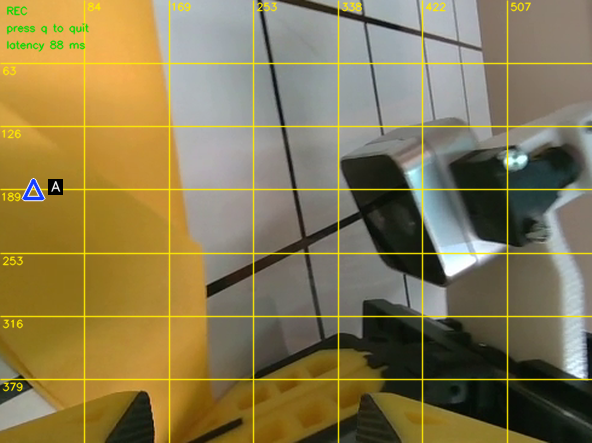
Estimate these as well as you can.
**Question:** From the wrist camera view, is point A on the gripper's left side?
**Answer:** Yes

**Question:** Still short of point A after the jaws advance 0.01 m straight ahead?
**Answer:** Yes

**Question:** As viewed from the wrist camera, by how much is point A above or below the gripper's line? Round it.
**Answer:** 0.04 m up

